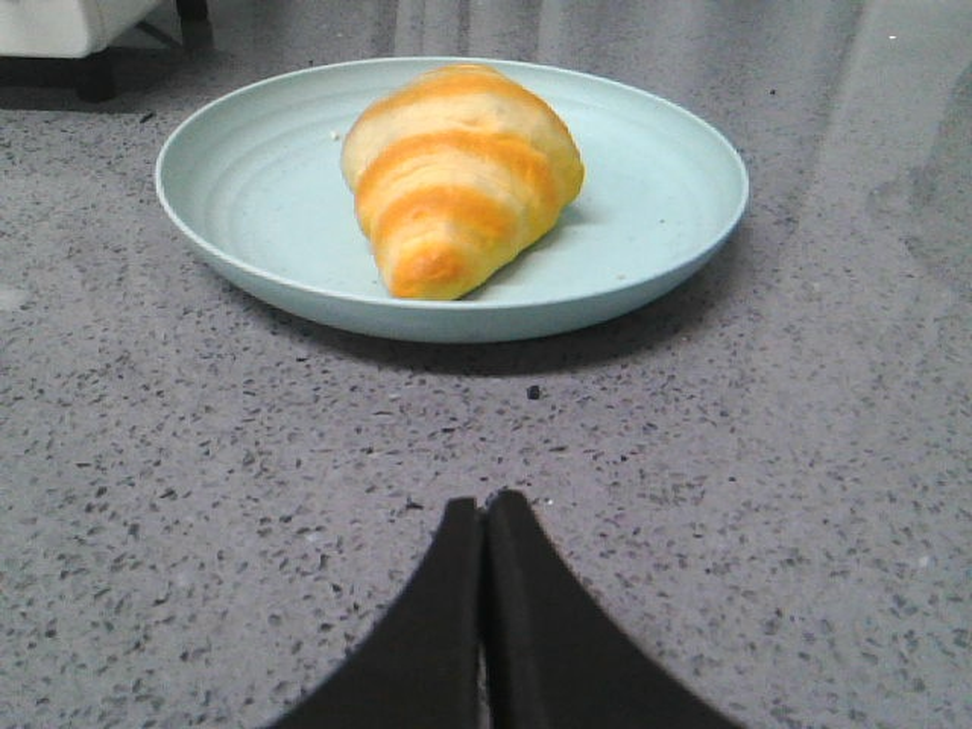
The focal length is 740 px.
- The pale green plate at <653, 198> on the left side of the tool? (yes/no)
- No.
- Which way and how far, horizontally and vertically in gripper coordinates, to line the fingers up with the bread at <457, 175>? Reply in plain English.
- The gripper should go 0.9 cm left and 4.1 cm up.
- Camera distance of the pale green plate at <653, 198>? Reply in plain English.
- Maybe 28.6 cm.
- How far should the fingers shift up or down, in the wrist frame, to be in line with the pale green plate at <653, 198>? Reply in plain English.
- Should be 2.5 cm up.
